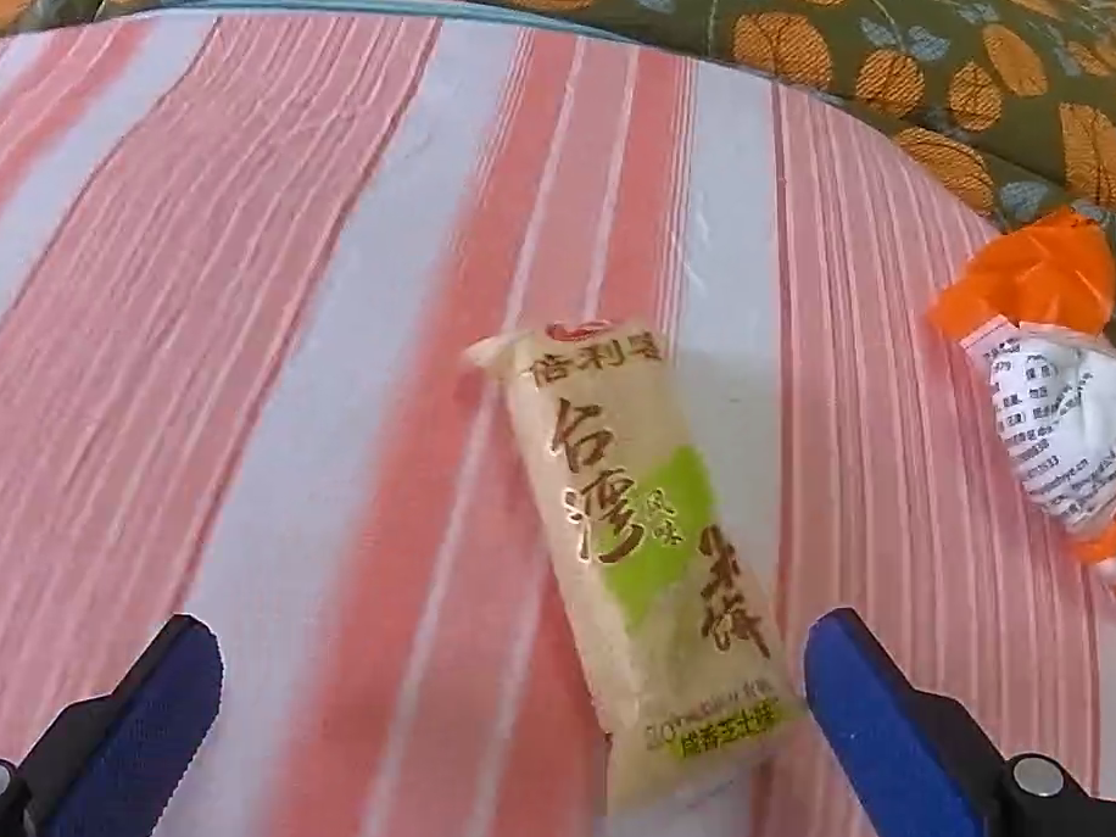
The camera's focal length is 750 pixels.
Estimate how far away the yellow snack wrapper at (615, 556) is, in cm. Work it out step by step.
Physical span ~ 2.8 cm
Edges: (555, 575), (719, 524)
Apparent span = sqrt((719 - 555)**2 + (575 - 524)**2) = 172 px
Depth = focal length * physical span / apparent span = 750 * 2.8 / 172 = 12.2 cm
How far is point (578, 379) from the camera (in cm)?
13.9
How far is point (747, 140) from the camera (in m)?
0.20
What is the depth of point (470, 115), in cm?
20.0
